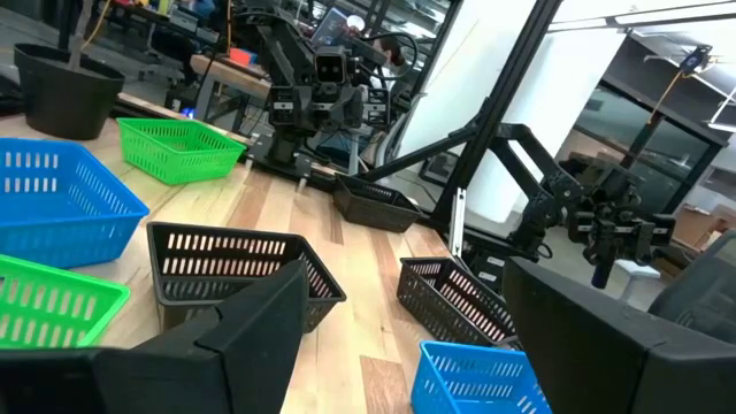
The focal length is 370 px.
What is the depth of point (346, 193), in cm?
68.4
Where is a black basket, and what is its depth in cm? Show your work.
Location: (372, 205)
Opposite edges: (333, 195), (419, 217)
Size in pixels = √((419 - 333)² + (217 - 195)²) = 89 px
Real size ≈ 17.2 cm
Depth = focal length × real size / size in pixels = 370 × 17.2 / 89 = 71.5 cm
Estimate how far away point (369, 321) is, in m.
0.425
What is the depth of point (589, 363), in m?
0.070
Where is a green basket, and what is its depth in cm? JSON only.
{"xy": [188, 159], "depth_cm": 52.2}
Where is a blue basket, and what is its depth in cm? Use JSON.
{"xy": [50, 208], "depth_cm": 36.9}
